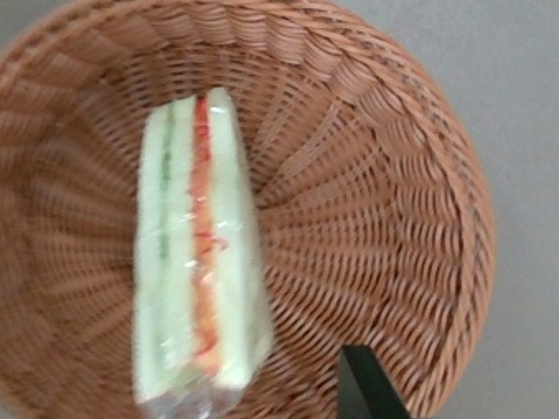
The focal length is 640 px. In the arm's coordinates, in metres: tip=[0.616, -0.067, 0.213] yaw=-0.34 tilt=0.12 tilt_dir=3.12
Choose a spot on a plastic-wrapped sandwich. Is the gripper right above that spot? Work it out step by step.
Plastic-wrapped sandwich: at (198, 254)
Going straight down, the gripper lands at: (207, 204)
Error right in the picture ≈ -0.003 m
Error up in the picture ≈ -0.019 m
Picture right, in the arm's axes = (cos(yaw), sin(yaw)) = (cos(-0.34), sin(-0.34)) = (0.943, -0.333)
Picture up, in the arm's axes = (-sin(yaw), cos(yaw)) = (0.333, 0.943)
Move = error right × picture right + error up × picture up = -0.003 × (0.943, -0.333) + (-0.019) × (0.333, 0.943) = (-0.009, -0.017) m
Target = tip + move = (0.616, -0.067) + (-0.009, -0.017) = (0.607, -0.084) m
Length of the move = √((-0.009)² + (-0.017)²) = 0.019 m
Lined up (within 0.02 m)? 0.019 < 0.02, so yes
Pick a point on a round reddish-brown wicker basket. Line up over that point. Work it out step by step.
Round reddish-brown wicker basket: at (380, 172)
Going straight down, the gripper lands at: (207, 204)
Error right in the picture ≈ 0.087 m
Error up in the picture ≈ 0.000 m
Picture right, in the arm's axes = (cos(yaw), sin(yaw)) = (cos(-0.34), sin(-0.34)) = (0.943, -0.333)
Picture up, in the arm's axes = (-sin(yaw), cos(yaw)) = (0.333, 0.943)
Move = error right × picture right + error up × picture up = 0.087 × (0.943, -0.333) + 0.000 × (0.333, 0.943) = (0.082, -0.029) m
Target = tip + move = (0.616, -0.067) + (0.082, -0.029) = (0.698, -0.096) m
Length of the move = √(0.082² + (-0.029)²) = 0.087 m
Lined up to begin with (within 0.02 m)? 0.087 ≥ 0.02, so no
